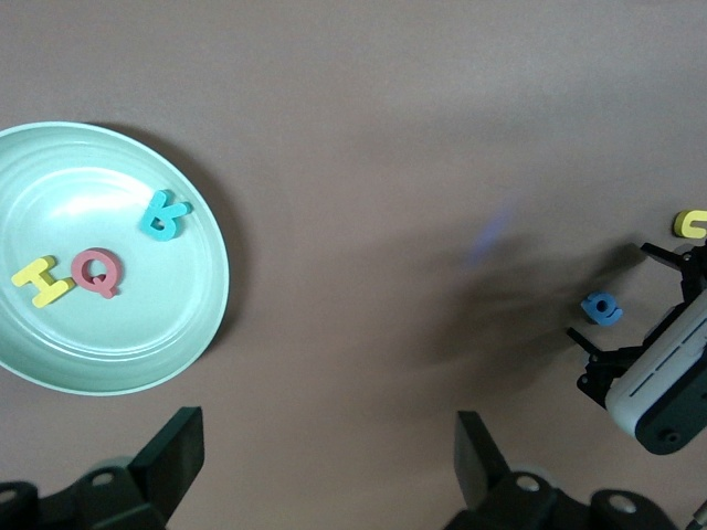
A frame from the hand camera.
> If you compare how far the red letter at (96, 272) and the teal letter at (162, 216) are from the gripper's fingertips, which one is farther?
The red letter.
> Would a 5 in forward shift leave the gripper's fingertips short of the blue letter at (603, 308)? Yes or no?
Yes.
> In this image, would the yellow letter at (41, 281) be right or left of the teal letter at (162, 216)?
Left.
